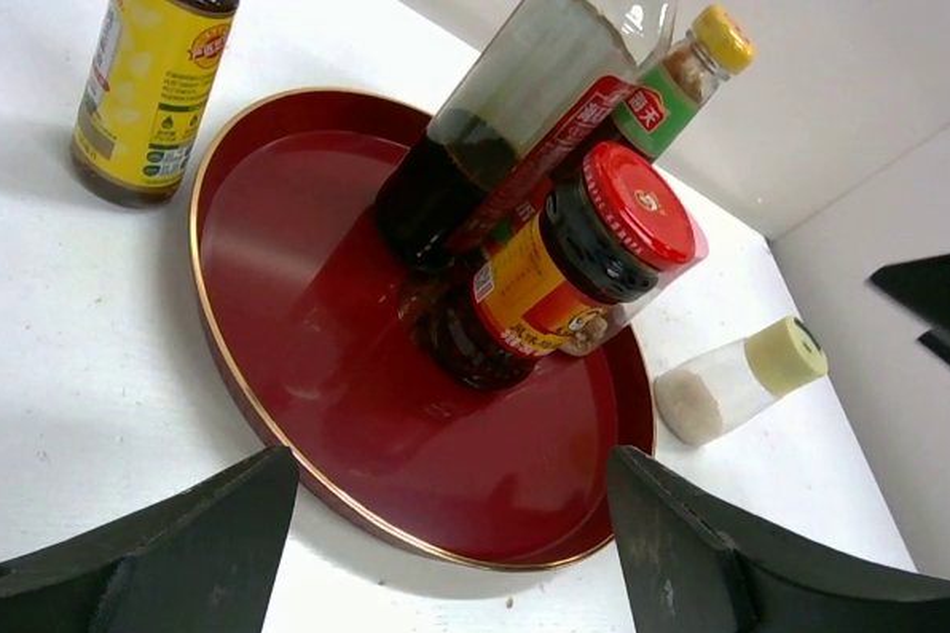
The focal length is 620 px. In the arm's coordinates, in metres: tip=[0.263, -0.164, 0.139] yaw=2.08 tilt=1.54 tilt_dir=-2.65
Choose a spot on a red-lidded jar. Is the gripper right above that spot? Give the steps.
Red-lidded jar: at (612, 227)
Where the gripper would land: (250, 598)
Gap right in the picture ~ 0.070 m
Gap up in the picture ~ 0.130 m
Picture right, in the arm's axes = (cos(yaw), sin(yaw)) = (cos(2.08), sin(2.08)) = (-0.487, 0.873)
Picture up, in the arm's axes = (-sin(yaw), cos(yaw)) = (-0.873, -0.487)
Move = gap right * picture right + gap up * picture up = 0.070 * (-0.487, 0.873) + 0.130 * (-0.873, -0.487) = (-0.148, -0.002) m
Target = tip + move = (0.263, -0.164) + (-0.148, -0.002) = (0.115, -0.166) m
Distance to move = sqrt((-0.148)**2 + (-0.002)**2) = 0.148 m
Lined up (within 0.02 m)? 0.148 >= 0.02, so no
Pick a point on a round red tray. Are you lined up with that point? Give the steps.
Round red tray: at (474, 479)
Where the gripper would land: (250, 598)
Gap right in the picture ~ 0.099 m
Gap up in the picture ~ 0.081 m
Picture right, in the arm's axes = (cos(yaw), sin(yaw)) = (cos(2.08), sin(2.08)) = (-0.487, 0.873)
Picture up, in the arm's axes = (-sin(yaw), cos(yaw)) = (-0.873, -0.487)
Move = gap right * picture right + gap up * picture up = 0.099 * (-0.487, 0.873) + 0.081 * (-0.873, -0.487) = (-0.119, 0.047) m
Target = tip + move = (0.263, -0.164) + (-0.119, 0.047) = (0.144, -0.117) m
Distance to move = sqrt((-0.119)**2 + 0.047**2) = 0.128 m
Lined up (within 0.02 m)? 0.128 >= 0.02, so no
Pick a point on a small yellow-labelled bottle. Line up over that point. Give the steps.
Small yellow-labelled bottle: at (158, 47)
Where the gripper would land: (250, 598)
Gap right in the picture ~ -0.101 m
Gap up in the picture ~ 0.149 m
Picture right, in the arm's axes = (cos(yaw), sin(yaw)) = (cos(2.08), sin(2.08)) = (-0.487, 0.873)
Picture up, in the arm's axes = (-sin(yaw), cos(yaw)) = (-0.873, -0.487)
Move = gap right * picture right + gap up * picture up = -0.101 * (-0.487, 0.873) + 0.149 * (-0.873, -0.487) = (-0.081, -0.161) m
Target = tip + move = (0.263, -0.164) + (-0.081, -0.161) = (0.182, -0.325) m
Distance to move = sqrt((-0.081)**2 + (-0.161)**2) = 0.180 m
Already lined up (within 0.02 m)? 0.180 >= 0.02, so no
